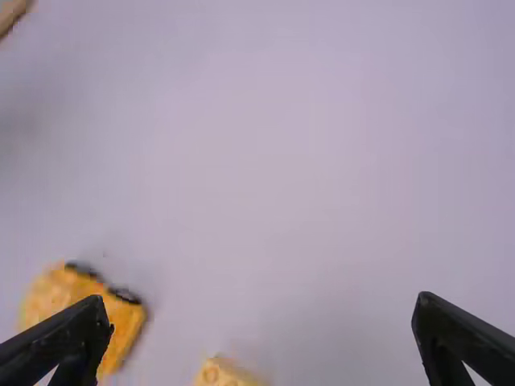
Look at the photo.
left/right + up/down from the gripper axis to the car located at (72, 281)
Go 13.7 cm to the left and 8.3 cm down.
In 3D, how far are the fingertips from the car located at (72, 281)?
Something like 19.3 cm.
